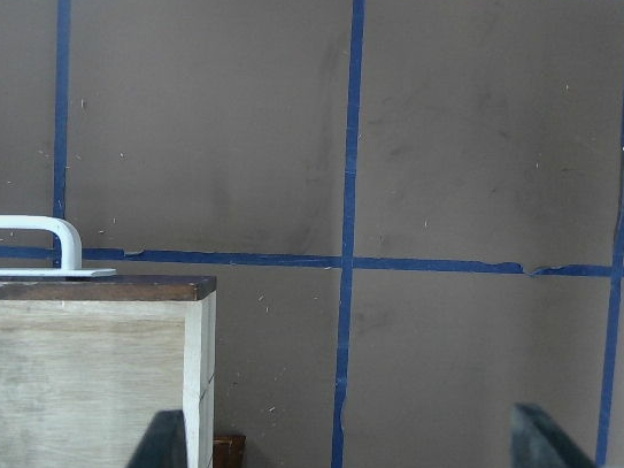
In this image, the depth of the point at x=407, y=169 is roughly 45.5 centimetres.
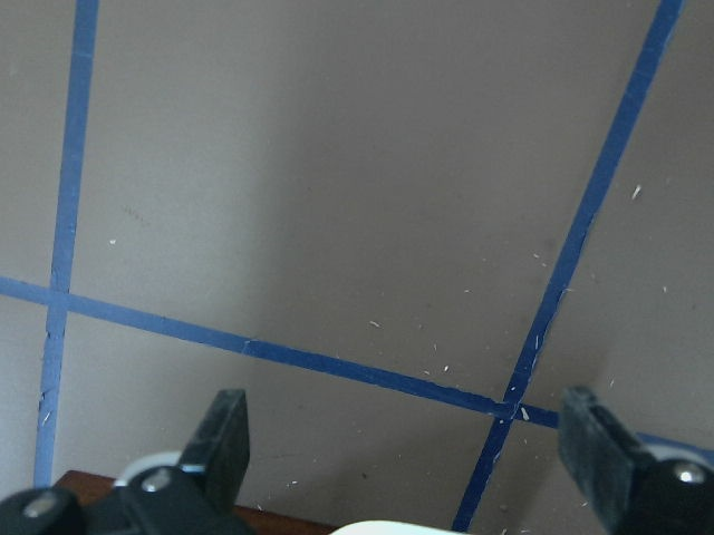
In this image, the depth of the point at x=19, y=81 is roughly 23.6 centimetres.
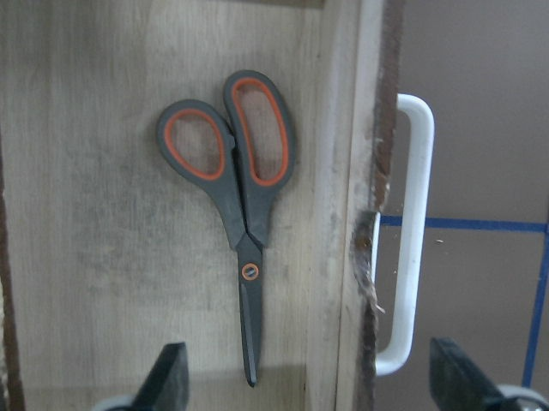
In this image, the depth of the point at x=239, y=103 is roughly 23.6 centimetres.
